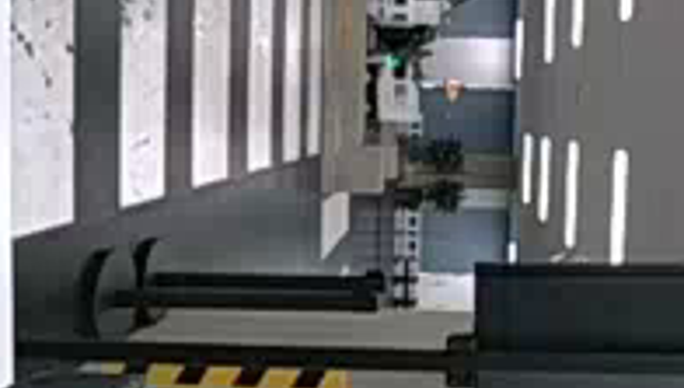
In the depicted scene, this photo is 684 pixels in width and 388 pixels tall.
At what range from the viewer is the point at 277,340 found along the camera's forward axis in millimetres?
2732

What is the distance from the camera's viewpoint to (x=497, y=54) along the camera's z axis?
11967 millimetres

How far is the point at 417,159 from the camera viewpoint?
12.299m

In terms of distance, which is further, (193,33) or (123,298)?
(193,33)

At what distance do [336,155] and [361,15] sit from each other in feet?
4.906

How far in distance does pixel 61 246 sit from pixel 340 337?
1009mm

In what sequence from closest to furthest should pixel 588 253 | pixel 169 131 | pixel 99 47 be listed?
pixel 99 47 < pixel 169 131 < pixel 588 253

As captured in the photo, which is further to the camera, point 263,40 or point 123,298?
point 263,40

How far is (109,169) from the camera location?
8.421ft

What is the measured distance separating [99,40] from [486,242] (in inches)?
410.12

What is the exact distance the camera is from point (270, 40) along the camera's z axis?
15.265 ft

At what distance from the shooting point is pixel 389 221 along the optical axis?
12072 millimetres

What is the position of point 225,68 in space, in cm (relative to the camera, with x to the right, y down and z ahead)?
(-56.3, -62.0, 376.0)

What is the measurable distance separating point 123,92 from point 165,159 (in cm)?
47.0

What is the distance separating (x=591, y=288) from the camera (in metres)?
1.664

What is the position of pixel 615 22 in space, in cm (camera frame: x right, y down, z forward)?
(254.3, -159.0, 671.9)

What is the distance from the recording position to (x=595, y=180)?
726.9cm

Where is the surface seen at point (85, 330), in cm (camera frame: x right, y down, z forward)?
(-78.3, 41.8, 244.7)

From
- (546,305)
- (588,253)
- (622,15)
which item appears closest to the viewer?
(546,305)

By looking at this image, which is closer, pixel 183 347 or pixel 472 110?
pixel 183 347

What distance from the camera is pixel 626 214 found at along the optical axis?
20.075ft

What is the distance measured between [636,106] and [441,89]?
6.331 meters

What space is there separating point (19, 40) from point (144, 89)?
2.715ft
